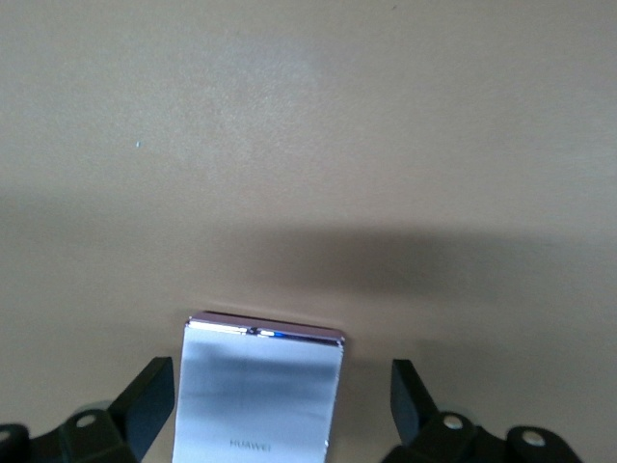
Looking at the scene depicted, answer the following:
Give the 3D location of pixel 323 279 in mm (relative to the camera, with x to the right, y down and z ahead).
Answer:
(6, 22, 178)

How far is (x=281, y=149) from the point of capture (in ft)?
0.560

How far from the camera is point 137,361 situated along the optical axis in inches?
7.35

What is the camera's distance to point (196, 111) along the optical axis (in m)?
0.170

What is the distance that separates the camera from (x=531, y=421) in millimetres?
181

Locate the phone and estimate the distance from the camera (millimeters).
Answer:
(259, 394), 172 millimeters

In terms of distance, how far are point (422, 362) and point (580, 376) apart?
76mm

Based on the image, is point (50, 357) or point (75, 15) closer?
point (75, 15)

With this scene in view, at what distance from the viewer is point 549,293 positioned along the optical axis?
17.3 centimetres

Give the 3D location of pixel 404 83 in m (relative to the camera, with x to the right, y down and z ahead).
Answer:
(0.041, -0.066, 0.165)

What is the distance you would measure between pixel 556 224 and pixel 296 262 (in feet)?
0.397

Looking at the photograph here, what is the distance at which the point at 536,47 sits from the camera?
6.31 inches

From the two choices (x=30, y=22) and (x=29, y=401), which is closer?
(x=30, y=22)

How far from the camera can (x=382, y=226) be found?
0.173m

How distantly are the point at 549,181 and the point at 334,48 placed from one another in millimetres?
114

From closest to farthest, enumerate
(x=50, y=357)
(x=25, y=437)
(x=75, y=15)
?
(x=25, y=437) < (x=75, y=15) < (x=50, y=357)

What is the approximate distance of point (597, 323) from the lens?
174 millimetres

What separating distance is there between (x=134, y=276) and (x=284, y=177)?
3.46 inches
